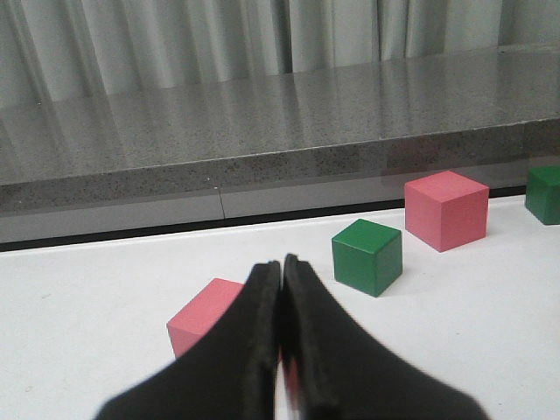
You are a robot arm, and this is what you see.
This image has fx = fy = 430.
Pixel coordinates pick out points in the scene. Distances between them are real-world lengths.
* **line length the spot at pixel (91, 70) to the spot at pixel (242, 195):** 30.0in
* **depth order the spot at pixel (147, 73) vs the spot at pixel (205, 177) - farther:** The spot at pixel (147, 73)
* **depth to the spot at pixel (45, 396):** 13.6in
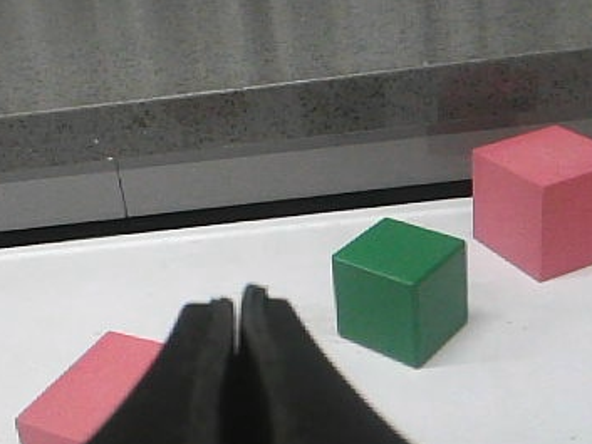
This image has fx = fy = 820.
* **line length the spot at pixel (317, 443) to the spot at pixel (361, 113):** 17.9in
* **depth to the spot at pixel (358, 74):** 20.1in
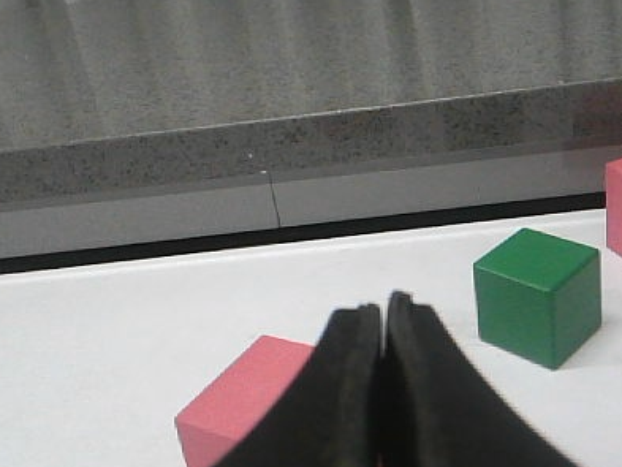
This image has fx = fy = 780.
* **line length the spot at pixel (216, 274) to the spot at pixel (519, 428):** 18.6in
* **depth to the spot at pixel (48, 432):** 16.9in
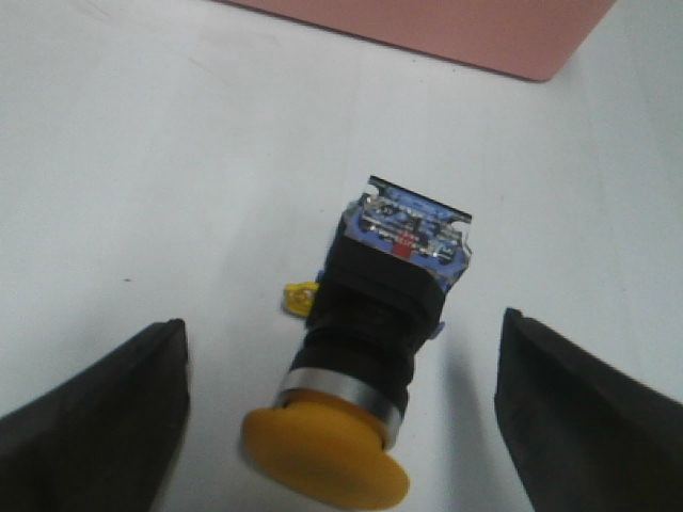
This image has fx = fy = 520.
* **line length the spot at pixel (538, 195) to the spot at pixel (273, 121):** 3.9in
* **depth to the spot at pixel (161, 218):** 6.1in
